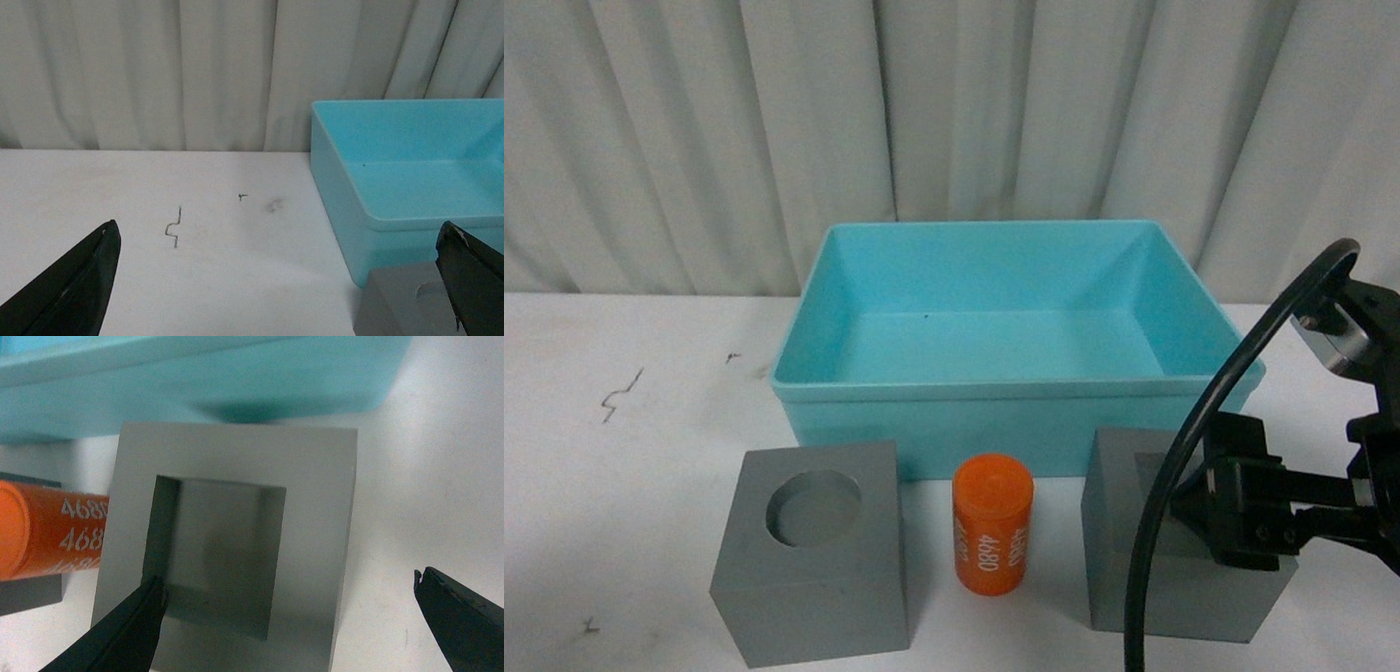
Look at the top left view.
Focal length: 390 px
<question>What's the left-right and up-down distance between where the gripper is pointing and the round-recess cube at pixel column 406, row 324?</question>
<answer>right: 11.1 cm and down: 17.5 cm</answer>
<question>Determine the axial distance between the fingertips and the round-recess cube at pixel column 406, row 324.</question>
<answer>9.2 cm</answer>
